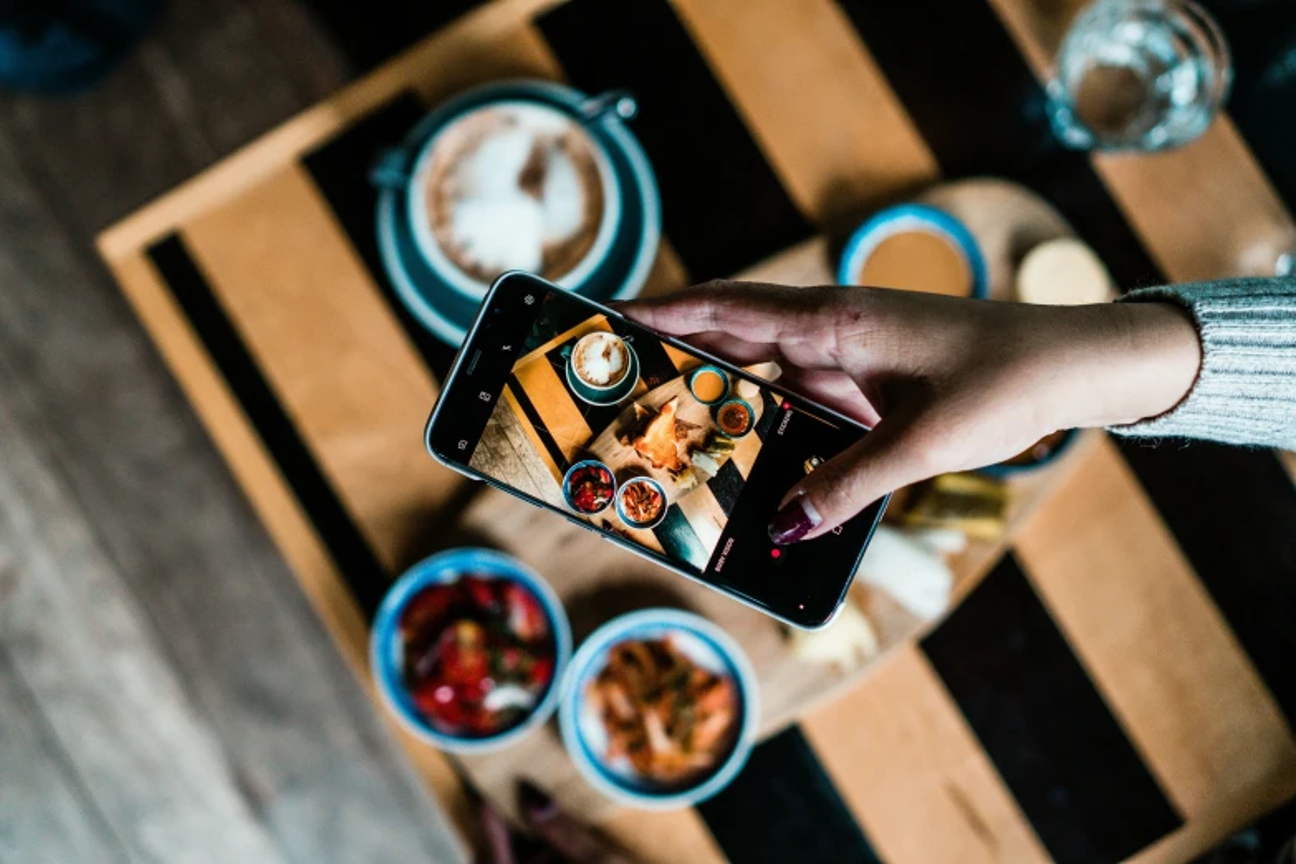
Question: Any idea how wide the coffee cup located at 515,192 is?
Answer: 10.1 centimeters

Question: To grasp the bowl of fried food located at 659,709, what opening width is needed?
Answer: 10.1 centimeters

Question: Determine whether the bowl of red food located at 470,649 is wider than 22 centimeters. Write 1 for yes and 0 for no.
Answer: 0

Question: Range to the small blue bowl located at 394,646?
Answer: 54.9 centimeters

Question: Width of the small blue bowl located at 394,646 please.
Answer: 10.1 centimeters

